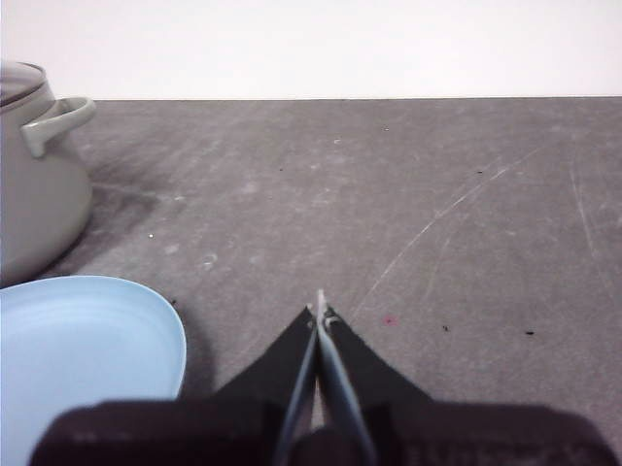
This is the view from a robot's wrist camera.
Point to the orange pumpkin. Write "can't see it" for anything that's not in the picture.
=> can't see it
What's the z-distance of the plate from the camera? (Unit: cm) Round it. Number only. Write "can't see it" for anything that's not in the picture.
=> 28
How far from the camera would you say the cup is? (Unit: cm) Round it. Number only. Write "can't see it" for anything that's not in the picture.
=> can't see it
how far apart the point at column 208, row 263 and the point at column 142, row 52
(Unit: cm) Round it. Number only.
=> 57
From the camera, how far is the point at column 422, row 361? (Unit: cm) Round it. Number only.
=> 27
